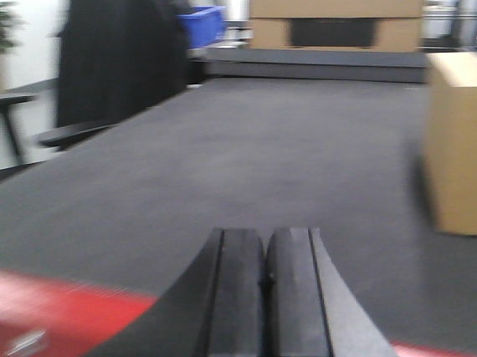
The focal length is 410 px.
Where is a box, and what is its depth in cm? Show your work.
Position in the image: (346, 6)
Edges: (250, 7), (422, 7)
Apparent size = 422 - 250 = 172 px
Physical size ≈ 46.8 cm
Depth = focal length * physical size / apparent size = 410 * 46.8 / 172 = 111.6 cm
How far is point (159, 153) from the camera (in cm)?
65.2
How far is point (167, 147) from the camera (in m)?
0.677
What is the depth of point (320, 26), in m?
1.173
